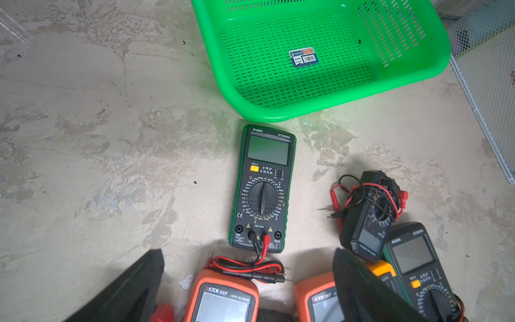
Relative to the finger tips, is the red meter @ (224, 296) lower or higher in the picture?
lower
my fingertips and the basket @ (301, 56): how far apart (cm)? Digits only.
35.0
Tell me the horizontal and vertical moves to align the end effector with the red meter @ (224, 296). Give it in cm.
left by 3.1; down by 14.1
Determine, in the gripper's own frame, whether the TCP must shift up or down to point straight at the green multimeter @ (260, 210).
down
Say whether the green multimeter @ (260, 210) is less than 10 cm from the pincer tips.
no
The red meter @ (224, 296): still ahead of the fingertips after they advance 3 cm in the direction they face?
yes
